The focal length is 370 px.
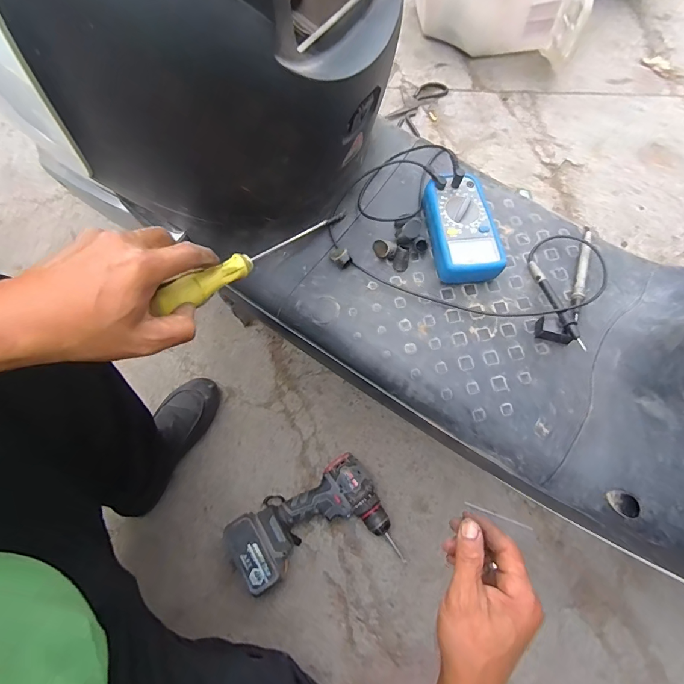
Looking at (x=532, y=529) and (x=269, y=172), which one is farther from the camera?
(x=532, y=529)

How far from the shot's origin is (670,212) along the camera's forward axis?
0.863 meters

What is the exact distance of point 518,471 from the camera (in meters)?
0.391

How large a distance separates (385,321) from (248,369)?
425mm

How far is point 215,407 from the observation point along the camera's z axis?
72.0cm

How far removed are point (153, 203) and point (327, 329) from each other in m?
0.235

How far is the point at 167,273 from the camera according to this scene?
0.894ft

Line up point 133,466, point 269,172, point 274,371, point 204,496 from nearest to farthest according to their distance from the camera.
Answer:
point 269,172 < point 133,466 < point 204,496 < point 274,371

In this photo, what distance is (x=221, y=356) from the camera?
2.546ft

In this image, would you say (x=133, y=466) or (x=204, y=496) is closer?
(x=133, y=466)

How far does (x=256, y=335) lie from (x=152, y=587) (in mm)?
475

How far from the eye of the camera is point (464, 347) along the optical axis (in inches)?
16.11

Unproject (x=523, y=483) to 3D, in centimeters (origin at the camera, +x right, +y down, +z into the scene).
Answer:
(19.2, 15.0, 39.7)

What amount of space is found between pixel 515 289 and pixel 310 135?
28.0 centimetres

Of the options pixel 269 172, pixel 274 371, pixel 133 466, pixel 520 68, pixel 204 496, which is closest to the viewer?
pixel 269 172

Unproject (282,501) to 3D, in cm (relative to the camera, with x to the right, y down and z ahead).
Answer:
(-10.4, 27.6, 65.0)

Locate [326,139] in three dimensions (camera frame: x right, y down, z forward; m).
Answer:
(-0.014, -0.180, 0.332)

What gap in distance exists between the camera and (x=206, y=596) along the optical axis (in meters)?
0.613

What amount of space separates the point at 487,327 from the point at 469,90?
0.912m

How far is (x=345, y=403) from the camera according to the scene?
0.734m

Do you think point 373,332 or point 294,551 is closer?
point 373,332

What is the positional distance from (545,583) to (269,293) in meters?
0.646

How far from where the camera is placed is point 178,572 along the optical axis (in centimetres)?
62.9
